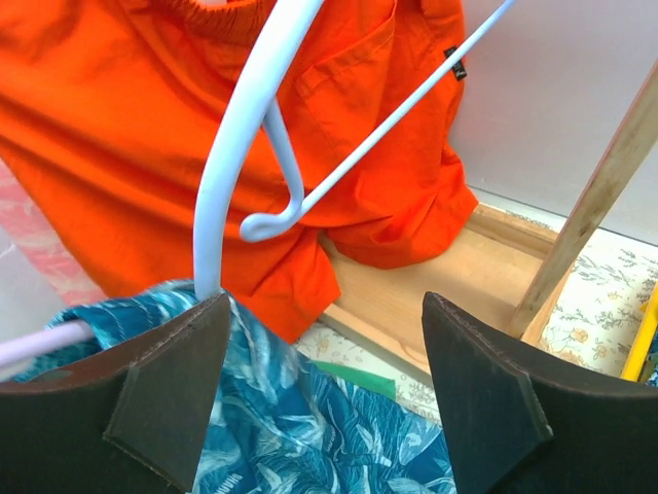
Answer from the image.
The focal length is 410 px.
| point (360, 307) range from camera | 54.5 centimeters |
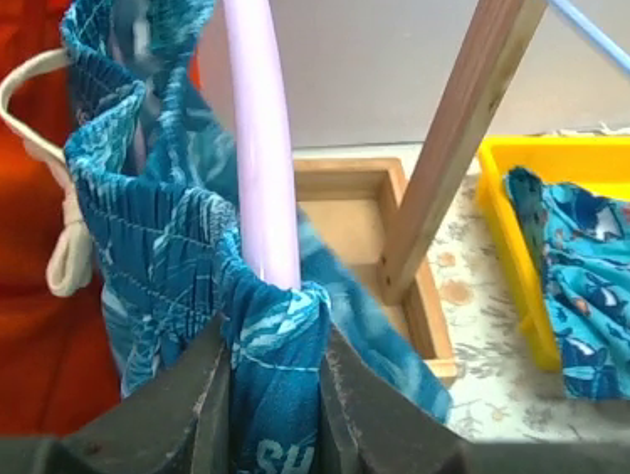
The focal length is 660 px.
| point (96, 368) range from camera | 47.8 centimeters |
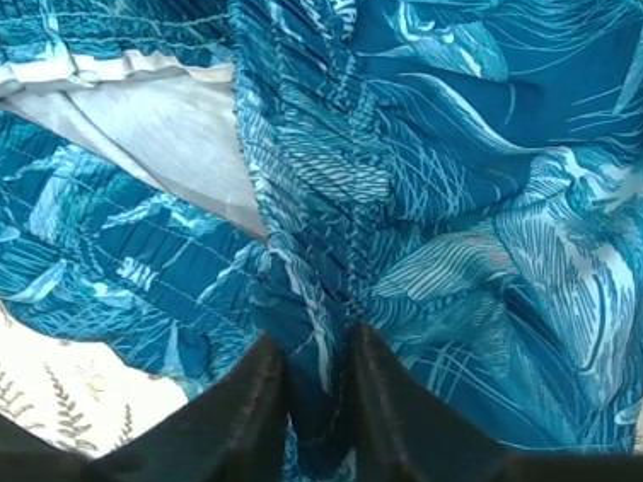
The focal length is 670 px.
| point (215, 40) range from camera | 21.1 centimeters |
